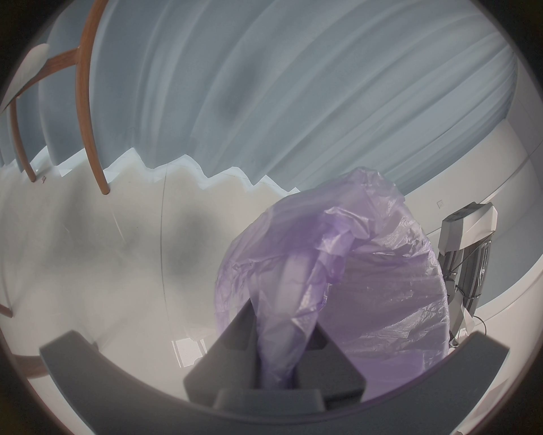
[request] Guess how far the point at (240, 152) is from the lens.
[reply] Seen from the camera, the point at (240, 152) lies at a depth of 54.4 centimeters.
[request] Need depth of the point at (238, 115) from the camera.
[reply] The camera sees the point at (238, 115) at a depth of 34.1 centimeters.
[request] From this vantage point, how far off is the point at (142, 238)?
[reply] Relative to the camera, the point at (142, 238) sits at a depth of 32.1 centimeters.
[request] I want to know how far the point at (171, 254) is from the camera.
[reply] The depth of the point at (171, 254) is 35.8 centimeters.
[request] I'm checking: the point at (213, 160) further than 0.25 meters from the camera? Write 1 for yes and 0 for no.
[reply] 1
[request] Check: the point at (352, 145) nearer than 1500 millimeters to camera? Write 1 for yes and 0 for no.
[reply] 1
